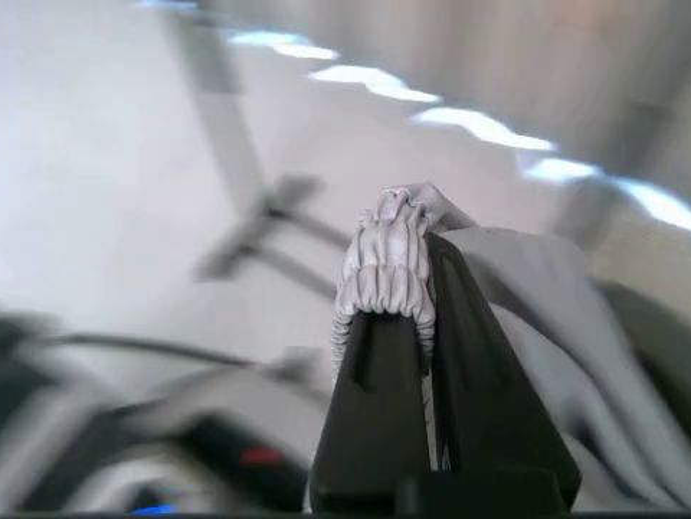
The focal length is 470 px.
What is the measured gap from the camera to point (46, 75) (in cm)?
169.7

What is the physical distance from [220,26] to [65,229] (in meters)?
0.971

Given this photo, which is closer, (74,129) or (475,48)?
(475,48)

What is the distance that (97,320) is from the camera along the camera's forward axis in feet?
3.887

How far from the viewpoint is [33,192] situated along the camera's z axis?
55.82 inches

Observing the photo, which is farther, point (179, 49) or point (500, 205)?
point (179, 49)

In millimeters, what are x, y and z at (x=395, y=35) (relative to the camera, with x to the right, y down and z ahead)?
(153, -687, 1408)

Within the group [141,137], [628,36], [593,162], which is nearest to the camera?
[628,36]

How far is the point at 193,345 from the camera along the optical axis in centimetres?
113.1

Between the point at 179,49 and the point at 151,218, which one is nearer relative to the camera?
the point at 151,218

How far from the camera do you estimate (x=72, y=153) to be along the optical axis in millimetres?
1498

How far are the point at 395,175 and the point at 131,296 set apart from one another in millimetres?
797

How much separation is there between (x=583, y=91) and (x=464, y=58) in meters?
0.362

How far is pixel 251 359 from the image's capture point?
43.31 inches

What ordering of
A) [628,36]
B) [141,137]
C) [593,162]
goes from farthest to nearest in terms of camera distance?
1. [141,137]
2. [593,162]
3. [628,36]

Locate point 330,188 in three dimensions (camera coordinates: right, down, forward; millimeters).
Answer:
(-43, -211, 1381)

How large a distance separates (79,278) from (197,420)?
0.688 metres

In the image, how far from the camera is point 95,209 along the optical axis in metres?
1.374

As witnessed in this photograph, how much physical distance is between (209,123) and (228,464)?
1.138 m

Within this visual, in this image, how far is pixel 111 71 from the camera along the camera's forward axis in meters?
1.692

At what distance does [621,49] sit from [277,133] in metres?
0.987

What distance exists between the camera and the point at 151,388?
1.077m

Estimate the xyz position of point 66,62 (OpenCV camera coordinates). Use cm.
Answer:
(-101.2, -71.6, 173.0)
